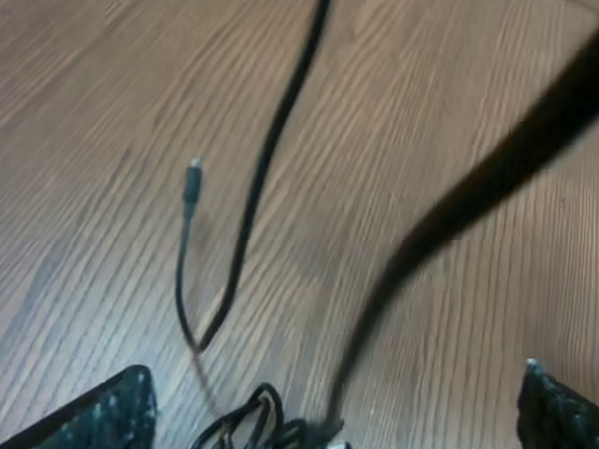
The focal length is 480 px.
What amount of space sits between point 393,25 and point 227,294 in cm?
36.7

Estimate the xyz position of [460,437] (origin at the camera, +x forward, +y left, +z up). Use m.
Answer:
(0.352, -0.121, -0.161)

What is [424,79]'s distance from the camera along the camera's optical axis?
515 millimetres

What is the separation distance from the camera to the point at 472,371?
37.7 cm

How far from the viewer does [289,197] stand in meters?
0.42

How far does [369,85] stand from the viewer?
49.6cm

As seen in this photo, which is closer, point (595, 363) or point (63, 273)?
point (63, 273)

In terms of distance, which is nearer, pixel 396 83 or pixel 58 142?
pixel 58 142

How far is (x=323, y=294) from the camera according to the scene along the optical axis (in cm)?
38.5

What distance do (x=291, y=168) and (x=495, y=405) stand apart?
26.0 centimetres

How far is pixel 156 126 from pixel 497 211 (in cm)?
32.4

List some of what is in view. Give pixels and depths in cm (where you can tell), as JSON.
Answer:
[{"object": "cables", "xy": [257, 445]}, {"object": "plug", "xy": [190, 185], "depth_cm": 40.7}]

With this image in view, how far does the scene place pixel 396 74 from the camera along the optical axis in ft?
1.67

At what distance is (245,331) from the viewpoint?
36.2 centimetres

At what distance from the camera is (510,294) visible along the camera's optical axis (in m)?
0.41

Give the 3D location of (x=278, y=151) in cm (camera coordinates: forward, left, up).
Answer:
(43.8, 1.8, 6.5)

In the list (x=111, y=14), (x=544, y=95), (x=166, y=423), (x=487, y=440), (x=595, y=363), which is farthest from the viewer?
(x=544, y=95)

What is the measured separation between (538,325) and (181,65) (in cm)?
40.3
